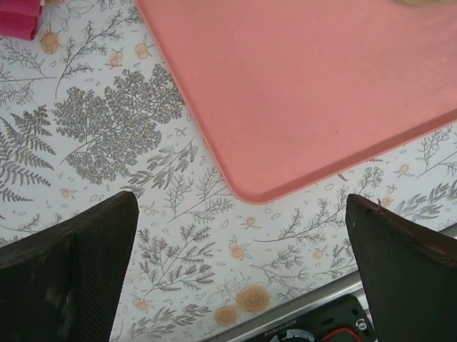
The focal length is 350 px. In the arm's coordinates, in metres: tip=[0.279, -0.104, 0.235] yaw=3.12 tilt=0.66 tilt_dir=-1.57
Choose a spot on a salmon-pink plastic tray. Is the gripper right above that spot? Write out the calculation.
Salmon-pink plastic tray: pixel (307, 75)
Going straight down, the gripper lands at: (245, 129)
Gap right in the image ≈ 0.062 m
Gap up in the image ≈ 0.054 m
Image right, in the arm's axes = (cos(yaw), sin(yaw)) = (cos(3.12), sin(3.12)) = (-1.000, 0.022)
Image up, in the arm's axes = (-sin(yaw), cos(yaw)) = (-0.022, -1.000)
Move = gap right · image right + gap up · image up = 0.062 · (-1.000, 0.022) + 0.054 · (-0.022, -1.000) = (-0.063, -0.053) m
New position = tip + move = (0.279, -0.104) + (-0.063, -0.053) = (0.216, -0.157) m
Distance to move = √((-0.063)² + (-0.053)²) = 0.082 m
Lined up (within 0.02 m)? 0.082 ≥ 0.02, so no
